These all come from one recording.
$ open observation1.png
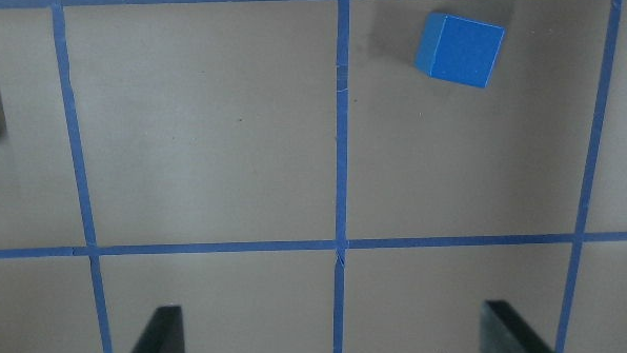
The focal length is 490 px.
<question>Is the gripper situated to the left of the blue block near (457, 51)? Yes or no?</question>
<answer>Yes</answer>
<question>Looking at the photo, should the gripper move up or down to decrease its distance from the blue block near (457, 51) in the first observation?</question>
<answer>up</answer>
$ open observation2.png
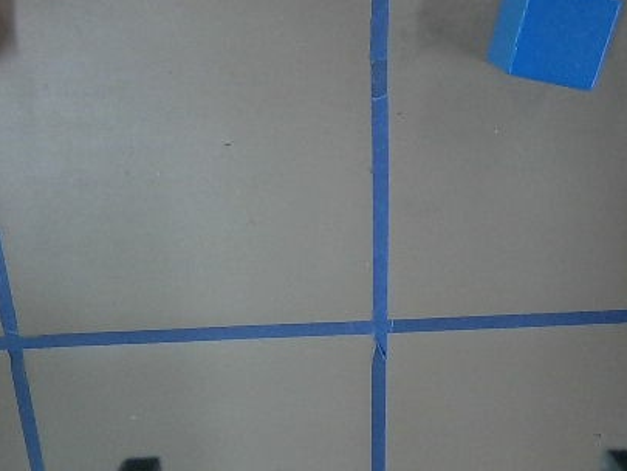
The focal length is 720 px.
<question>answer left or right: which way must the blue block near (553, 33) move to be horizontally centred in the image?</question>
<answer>left</answer>
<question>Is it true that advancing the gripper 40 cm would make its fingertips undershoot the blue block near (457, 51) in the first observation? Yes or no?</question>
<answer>No</answer>
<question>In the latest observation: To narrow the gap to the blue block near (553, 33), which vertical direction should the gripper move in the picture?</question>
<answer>up</answer>
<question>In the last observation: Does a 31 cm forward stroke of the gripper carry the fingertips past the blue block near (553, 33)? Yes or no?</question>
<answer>Yes</answer>
